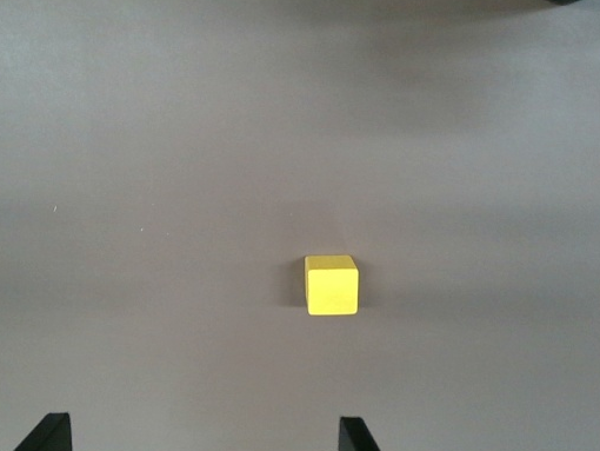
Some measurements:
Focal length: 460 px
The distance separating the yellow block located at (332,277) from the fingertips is 31.3 cm.
